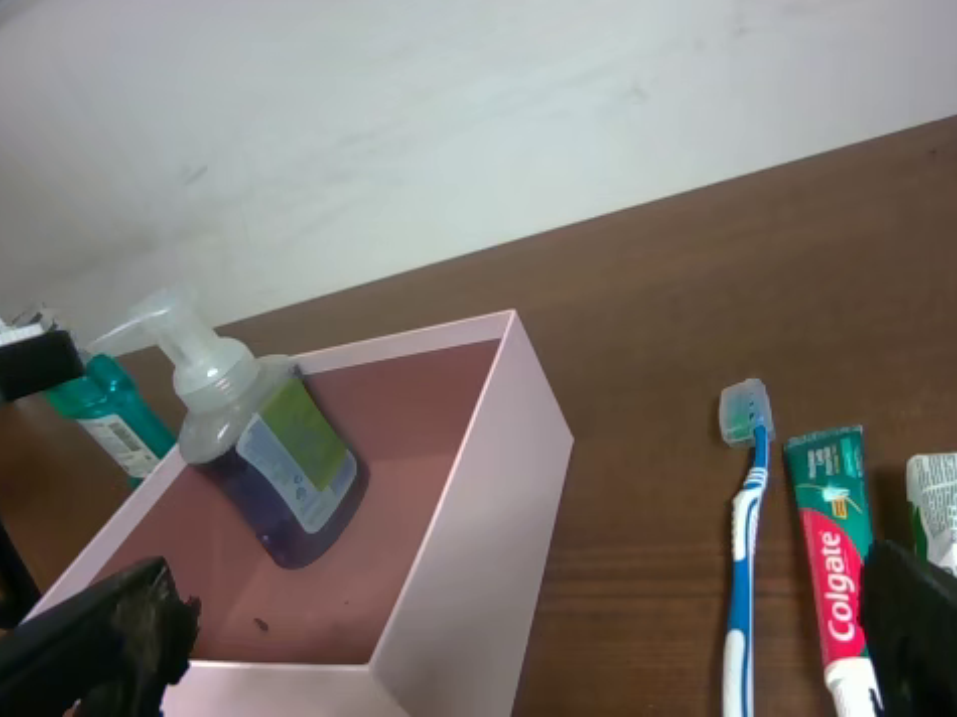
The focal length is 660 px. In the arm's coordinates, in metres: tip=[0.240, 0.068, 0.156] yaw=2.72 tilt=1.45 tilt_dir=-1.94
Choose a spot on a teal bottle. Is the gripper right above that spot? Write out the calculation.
Teal bottle: at (97, 397)
Going straight down, the gripper lands: below the image
Gap right in the image ≈ -0.305 m
Gap up in the image ≈ 0.279 m
Image right, in the arm's axes = (cos(yaw), sin(yaw)) = (cos(2.72), sin(2.72)) = (-0.912, 0.409)
Image up, in the arm's axes = (-sin(yaw), cos(yaw)) = (-0.409, -0.912)
Move = gap right * image right + gap up * image up = -0.305 * (-0.912, 0.409) + 0.279 * (-0.409, -0.912) = (0.164, -0.379) m
New position = tip + move = (0.240, 0.068) + (0.164, -0.379) = (0.404, -0.311) m
Distance to move = sqrt(0.164^2 + (-0.379)^2) = 0.413 m
Lined up (within 0.02 m)? 0.413 >= 0.02, so no
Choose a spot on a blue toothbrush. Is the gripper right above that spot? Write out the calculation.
Blue toothbrush: at (746, 405)
Going straight down, the gripper lands: below the image
Gap right in the image ≈ 0.073 m
Gap up in the image ≈ 0.201 m
Image right, in the arm's axes = (cos(yaw), sin(yaw)) = (cos(2.72), sin(2.72)) = (-0.912, 0.409)
Image up, in the arm's axes = (-sin(yaw), cos(yaw)) = (-0.409, -0.912)
Move = gap right * image right + gap up * image up = 0.073 * (-0.912, 0.409) + 0.201 * (-0.409, -0.912) = (-0.149, -0.153) m
New position = tip + move = (0.240, 0.068) + (-0.149, -0.153) = (0.091, -0.085) m
Distance to move = sqrt((-0.149)^2 + (-0.153)^2) = 0.214 m
Lined up (within 0.02 m)? 0.214 >= 0.02, so no
